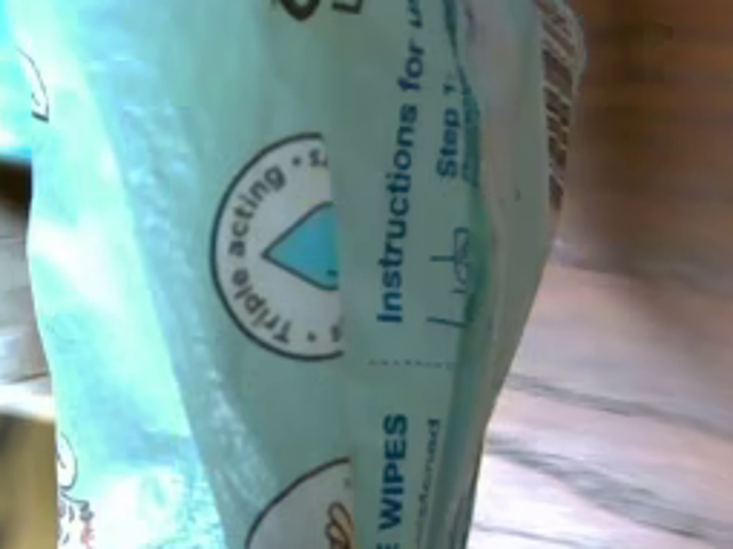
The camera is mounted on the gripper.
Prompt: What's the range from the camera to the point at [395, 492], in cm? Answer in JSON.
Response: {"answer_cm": 6.7}

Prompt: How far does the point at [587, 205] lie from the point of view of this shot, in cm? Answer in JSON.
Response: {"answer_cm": 16.4}

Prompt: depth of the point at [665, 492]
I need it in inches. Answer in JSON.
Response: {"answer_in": 6.8}

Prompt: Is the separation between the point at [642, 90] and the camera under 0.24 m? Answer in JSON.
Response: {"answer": true}

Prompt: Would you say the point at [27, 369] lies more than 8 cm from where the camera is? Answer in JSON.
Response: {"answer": true}

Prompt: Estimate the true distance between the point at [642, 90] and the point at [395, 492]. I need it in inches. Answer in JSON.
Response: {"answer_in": 4.3}

